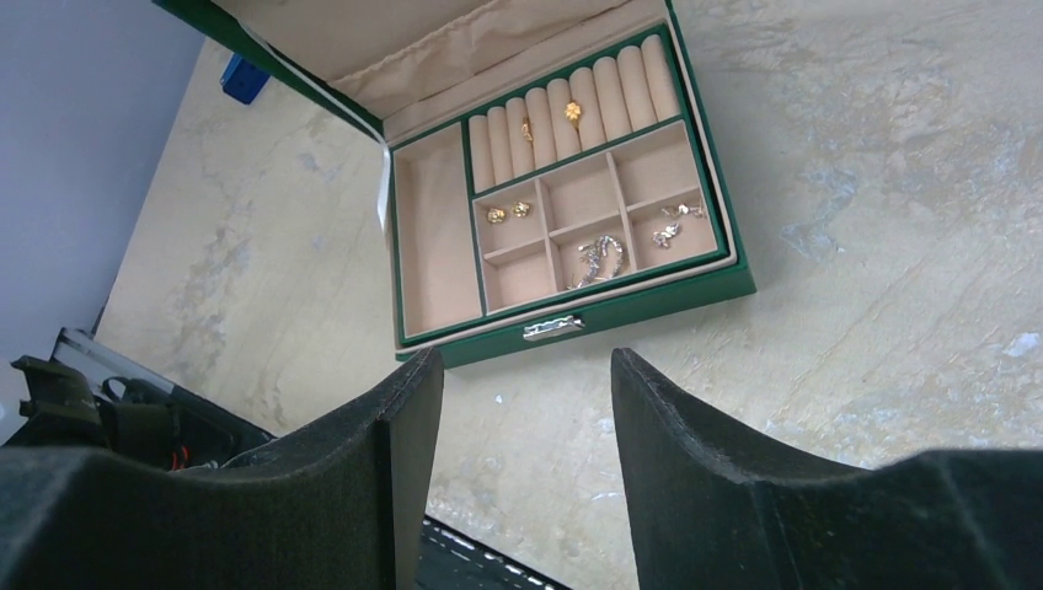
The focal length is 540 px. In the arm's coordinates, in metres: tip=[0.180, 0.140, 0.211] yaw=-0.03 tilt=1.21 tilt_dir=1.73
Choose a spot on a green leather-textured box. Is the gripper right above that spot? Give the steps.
Green leather-textured box: at (562, 230)
Going straight down, the gripper lands at: (680, 409)
Offset right in the picture ≈ -0.051 m
Offset up in the picture ≈ 0.106 m
Picture right, in the arm's axes = (cos(yaw), sin(yaw)) = (cos(-0.03), sin(-0.03)) = (1.000, -0.030)
Picture up, in the arm's axes = (-sin(yaw), cos(yaw)) = (0.030, 1.000)
Move = offset right × picture right + offset up × picture up = -0.051 × (1.000, -0.030) + 0.106 × (0.030, 1.000) = (-0.048, 0.108) m
Goal = tip + move = (0.180, 0.140) + (-0.048, 0.108) = (0.132, 0.248) m
Distance to move = √((-0.048)² + 0.108²) = 0.118 m
Lined up (within 0.02 m)? 0.118 ≥ 0.02, so no
